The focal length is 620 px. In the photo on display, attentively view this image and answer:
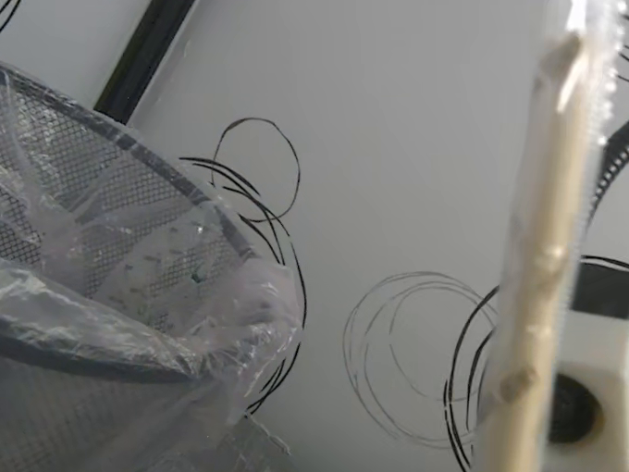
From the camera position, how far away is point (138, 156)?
416mm

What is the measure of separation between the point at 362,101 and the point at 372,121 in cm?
2.5

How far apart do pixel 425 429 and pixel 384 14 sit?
45.0 centimetres

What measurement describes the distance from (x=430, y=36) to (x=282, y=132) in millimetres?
204

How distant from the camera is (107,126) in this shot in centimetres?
41.4

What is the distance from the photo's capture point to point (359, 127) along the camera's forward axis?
728mm

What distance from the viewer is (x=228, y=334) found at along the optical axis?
272mm

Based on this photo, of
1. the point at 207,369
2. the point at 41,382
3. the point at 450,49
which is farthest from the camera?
the point at 450,49

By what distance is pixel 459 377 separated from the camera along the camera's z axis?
0.69m

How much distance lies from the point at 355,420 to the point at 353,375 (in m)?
0.05

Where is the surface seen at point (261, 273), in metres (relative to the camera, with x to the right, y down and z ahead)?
(-0.027, 0.020, 0.348)

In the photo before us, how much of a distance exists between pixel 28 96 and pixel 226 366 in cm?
22.3

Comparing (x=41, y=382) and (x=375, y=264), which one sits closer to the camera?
(x=41, y=382)

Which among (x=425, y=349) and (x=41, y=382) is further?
(x=425, y=349)

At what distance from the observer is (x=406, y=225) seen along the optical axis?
2.327ft

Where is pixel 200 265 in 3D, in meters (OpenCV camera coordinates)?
(-0.063, 0.017, 0.375)

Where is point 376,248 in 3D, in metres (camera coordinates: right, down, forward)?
(0.076, 0.015, 0.724)

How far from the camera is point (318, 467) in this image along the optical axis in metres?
0.77

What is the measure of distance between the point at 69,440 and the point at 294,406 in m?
0.56

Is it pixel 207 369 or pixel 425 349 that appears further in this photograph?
pixel 425 349

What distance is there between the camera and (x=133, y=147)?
41.6 cm

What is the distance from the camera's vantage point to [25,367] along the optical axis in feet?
0.69

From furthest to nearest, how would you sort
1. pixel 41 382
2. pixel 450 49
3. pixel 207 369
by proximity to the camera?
pixel 450 49, pixel 207 369, pixel 41 382
